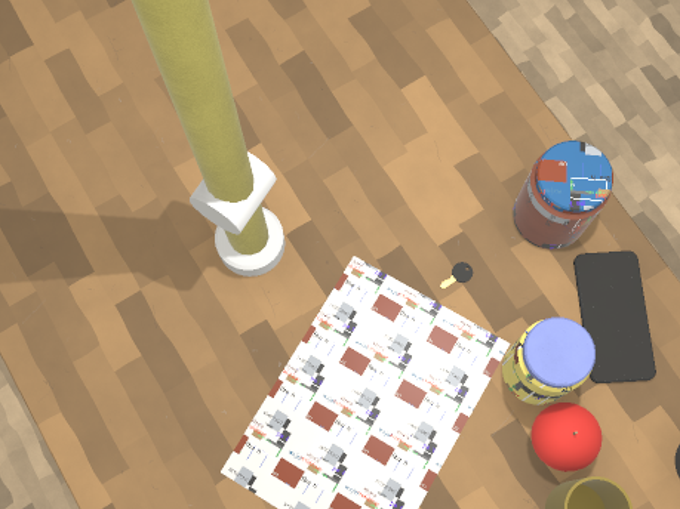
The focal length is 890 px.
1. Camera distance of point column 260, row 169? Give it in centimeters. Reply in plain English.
The camera is 88.1 centimetres from point column 260, row 169.
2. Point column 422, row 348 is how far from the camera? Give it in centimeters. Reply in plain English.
It's 103.6 centimetres away.
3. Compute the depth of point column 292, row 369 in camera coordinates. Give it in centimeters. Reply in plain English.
It's roughly 103.0 centimetres from the lens.
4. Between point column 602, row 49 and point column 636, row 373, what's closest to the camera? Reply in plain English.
Point column 636, row 373 sits closer.
